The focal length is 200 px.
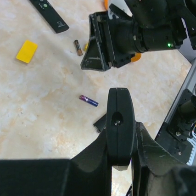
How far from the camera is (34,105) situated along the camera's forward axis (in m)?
0.407

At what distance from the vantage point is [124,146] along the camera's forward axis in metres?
0.090

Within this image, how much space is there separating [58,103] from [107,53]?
0.151 m

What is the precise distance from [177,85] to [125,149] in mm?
606

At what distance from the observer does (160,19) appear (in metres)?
0.261

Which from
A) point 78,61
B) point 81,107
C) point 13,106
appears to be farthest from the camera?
point 78,61

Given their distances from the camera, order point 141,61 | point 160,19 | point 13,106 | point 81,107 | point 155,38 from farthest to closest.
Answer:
point 141,61 > point 81,107 > point 13,106 > point 155,38 > point 160,19

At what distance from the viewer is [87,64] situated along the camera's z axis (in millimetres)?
412

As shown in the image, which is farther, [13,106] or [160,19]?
[13,106]

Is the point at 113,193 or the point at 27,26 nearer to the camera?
the point at 113,193

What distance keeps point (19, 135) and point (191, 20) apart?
1.097 feet

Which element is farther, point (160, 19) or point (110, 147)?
point (160, 19)

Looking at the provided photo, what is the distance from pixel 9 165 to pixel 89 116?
1.355ft

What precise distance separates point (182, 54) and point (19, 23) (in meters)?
0.594

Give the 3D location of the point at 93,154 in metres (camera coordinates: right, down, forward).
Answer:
(-0.002, 0.026, 0.092)

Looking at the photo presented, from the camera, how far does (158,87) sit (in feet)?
1.921

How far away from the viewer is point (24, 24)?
47.5cm

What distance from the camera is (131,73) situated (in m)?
0.560

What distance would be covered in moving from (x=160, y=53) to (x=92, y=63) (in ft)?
1.170

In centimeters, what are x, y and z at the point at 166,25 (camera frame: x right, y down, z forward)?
(9.8, -10.5, 27.5)

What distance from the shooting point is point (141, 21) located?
0.269 metres

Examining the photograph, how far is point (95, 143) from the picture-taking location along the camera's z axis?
0.108 meters

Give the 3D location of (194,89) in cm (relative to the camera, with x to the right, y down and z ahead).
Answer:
(34.0, -3.0, 66.2)
